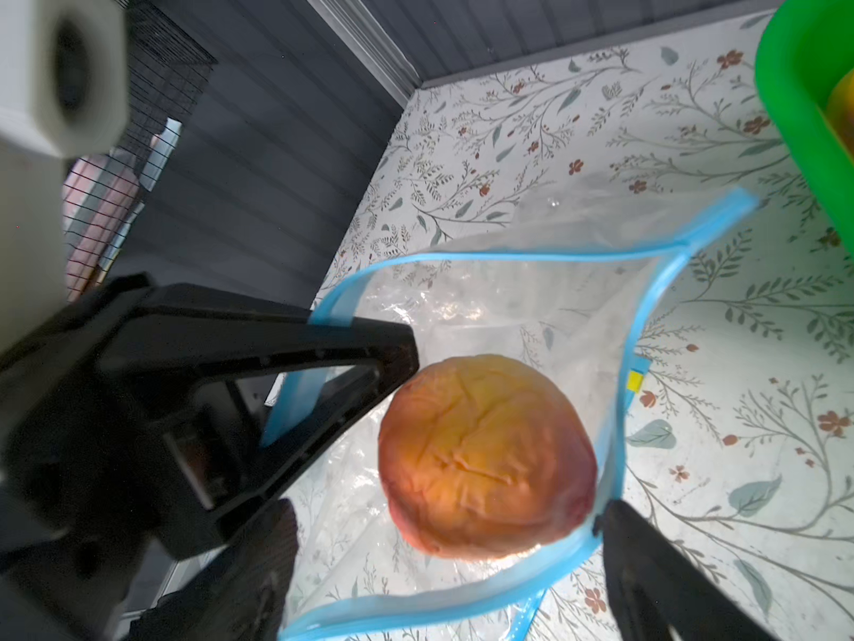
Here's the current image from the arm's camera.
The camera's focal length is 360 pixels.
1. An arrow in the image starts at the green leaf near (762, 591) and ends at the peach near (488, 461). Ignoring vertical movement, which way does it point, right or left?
left
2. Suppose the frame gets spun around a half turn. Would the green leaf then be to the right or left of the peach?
left
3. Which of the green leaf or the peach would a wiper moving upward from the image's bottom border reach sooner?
the green leaf
